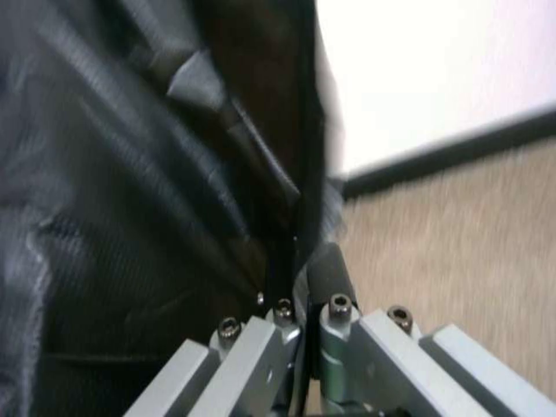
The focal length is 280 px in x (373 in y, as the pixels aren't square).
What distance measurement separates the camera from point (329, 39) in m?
0.401
